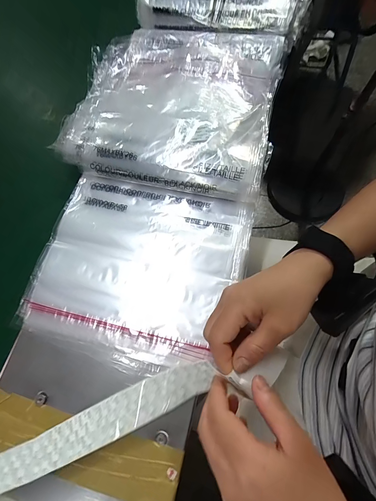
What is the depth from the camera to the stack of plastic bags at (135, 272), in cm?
35.7
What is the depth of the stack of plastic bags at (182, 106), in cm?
41.6
